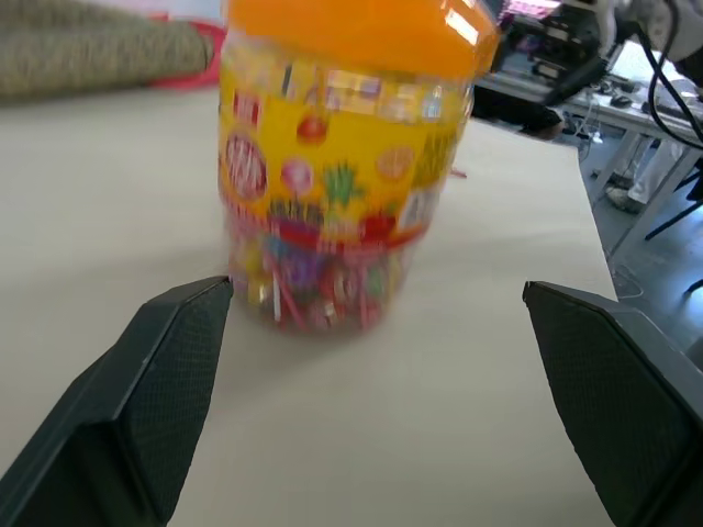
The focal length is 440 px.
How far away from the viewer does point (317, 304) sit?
0.240 metres

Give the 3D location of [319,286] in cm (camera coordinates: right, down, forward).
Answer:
(-1.4, 1.1, 23.1)

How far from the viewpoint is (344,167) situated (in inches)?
7.35

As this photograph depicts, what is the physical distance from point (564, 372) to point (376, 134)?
0.407ft

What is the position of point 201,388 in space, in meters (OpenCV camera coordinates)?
(-0.027, 0.023, 0.083)

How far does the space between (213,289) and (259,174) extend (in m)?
0.117

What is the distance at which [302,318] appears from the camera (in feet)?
0.815

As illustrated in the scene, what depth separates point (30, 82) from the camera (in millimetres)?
465

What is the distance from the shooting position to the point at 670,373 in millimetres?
61

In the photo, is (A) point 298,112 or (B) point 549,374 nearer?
(B) point 549,374

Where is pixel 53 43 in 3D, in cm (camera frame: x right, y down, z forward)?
(-32.2, -24.7, 47.8)

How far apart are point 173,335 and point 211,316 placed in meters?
0.020

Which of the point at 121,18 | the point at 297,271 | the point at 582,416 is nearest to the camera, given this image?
the point at 582,416

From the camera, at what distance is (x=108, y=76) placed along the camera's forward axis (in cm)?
51.8

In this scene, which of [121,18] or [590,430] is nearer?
[590,430]

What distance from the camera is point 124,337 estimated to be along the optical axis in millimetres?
68

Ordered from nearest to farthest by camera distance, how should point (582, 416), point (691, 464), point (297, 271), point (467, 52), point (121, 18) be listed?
point (691, 464) → point (582, 416) → point (467, 52) → point (297, 271) → point (121, 18)

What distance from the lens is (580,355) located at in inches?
3.12

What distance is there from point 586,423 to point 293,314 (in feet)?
0.611

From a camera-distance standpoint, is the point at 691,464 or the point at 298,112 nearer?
the point at 691,464

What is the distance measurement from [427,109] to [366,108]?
26 mm

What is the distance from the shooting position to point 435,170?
20.3 cm

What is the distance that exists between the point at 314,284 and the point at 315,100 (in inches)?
3.77
